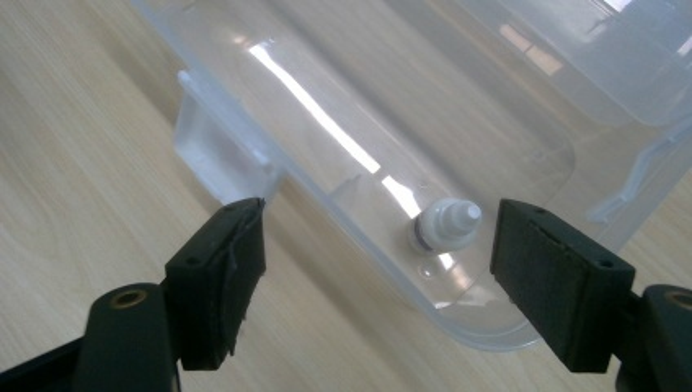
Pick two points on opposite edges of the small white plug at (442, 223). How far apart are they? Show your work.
Real size ≈ 2.6 cm
Opposite edges: (431, 207), (460, 247)
Apparent size = √((460 - 431)² + (247 - 207)²) = 49 px
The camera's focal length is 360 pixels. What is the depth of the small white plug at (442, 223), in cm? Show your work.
Depth = focal length × real size / apparent size = 360 × 2.6 / 49 = 19.1 cm
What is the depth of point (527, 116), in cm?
26.9
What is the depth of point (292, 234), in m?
0.246
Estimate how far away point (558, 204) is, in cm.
25.5
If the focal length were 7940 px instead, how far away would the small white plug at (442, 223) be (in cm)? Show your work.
Depth = focal length × real size / apparent size = 7940 × 2.6 / 49 = 421.3 cm
